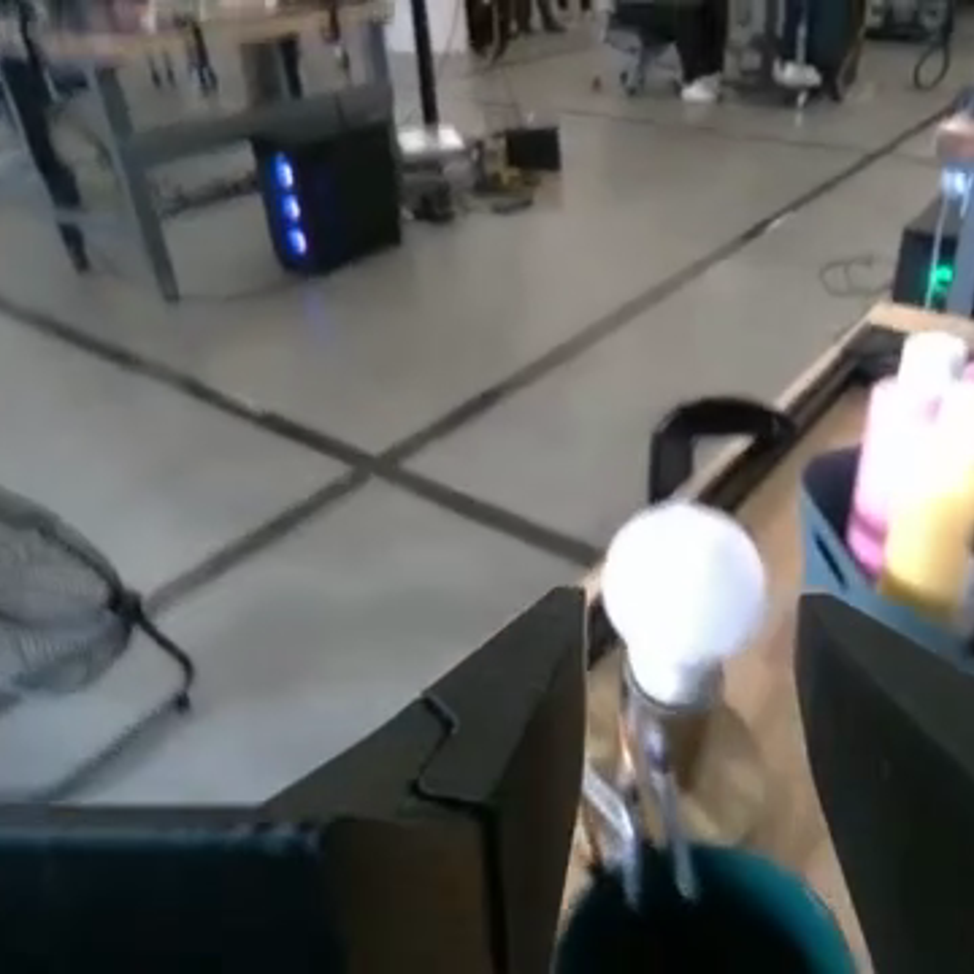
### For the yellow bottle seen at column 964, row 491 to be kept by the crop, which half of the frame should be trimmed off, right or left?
left

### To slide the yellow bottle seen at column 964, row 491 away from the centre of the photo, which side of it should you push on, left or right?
left

